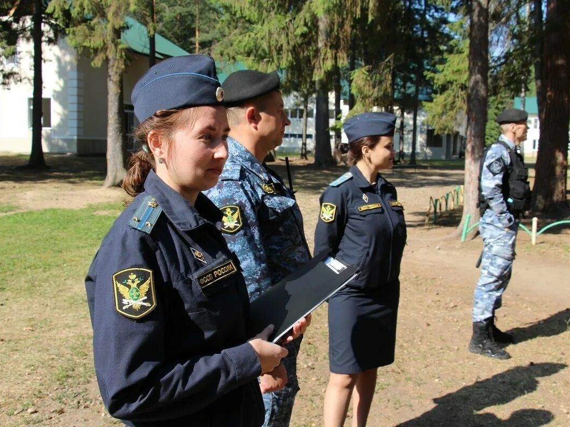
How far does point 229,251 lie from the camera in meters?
1.83

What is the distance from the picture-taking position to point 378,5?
36.9 feet

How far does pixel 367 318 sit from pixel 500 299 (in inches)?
93.7

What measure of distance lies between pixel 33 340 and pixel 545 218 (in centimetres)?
1142

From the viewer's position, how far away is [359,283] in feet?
11.9

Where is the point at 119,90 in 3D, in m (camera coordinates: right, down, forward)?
(-4.98, -3.72, 17.83)

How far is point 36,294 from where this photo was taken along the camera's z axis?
23.2 ft

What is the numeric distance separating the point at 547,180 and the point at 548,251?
443 cm

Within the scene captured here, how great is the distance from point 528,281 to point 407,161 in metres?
37.1

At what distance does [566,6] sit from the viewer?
42.0 feet

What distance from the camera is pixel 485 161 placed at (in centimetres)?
544

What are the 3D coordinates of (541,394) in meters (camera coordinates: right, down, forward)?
(2.03, 1.43, 4.64)

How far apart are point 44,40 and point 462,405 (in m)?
22.6

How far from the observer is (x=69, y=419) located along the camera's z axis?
406 cm

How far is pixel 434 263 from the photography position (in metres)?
9.16

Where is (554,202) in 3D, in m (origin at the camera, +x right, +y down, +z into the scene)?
(6.28, -0.25, 13.68)

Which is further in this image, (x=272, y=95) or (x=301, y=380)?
(x=301, y=380)

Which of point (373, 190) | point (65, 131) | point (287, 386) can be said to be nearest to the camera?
point (287, 386)

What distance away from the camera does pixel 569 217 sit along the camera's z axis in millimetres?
13409

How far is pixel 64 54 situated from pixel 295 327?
1210 inches

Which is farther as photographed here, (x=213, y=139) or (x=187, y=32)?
(x=187, y=32)

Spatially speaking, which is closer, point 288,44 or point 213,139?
point 213,139

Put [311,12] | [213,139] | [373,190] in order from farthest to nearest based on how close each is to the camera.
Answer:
[311,12], [373,190], [213,139]
